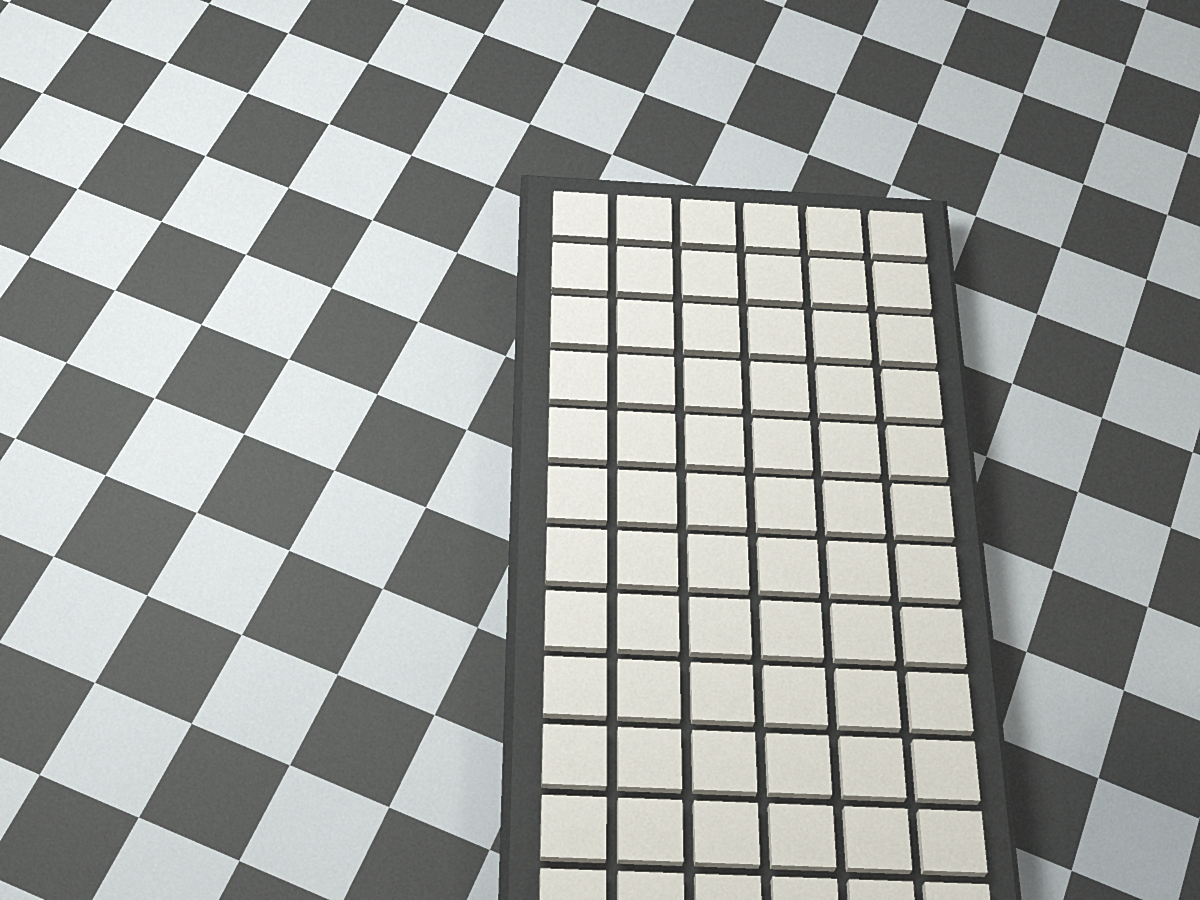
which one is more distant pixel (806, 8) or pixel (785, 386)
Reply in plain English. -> Pixel (806, 8), I'd say.
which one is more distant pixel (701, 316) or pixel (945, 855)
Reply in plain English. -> Pixel (701, 316), I'd say.
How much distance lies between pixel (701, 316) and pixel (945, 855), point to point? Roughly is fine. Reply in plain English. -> The distance is about 17 cm.
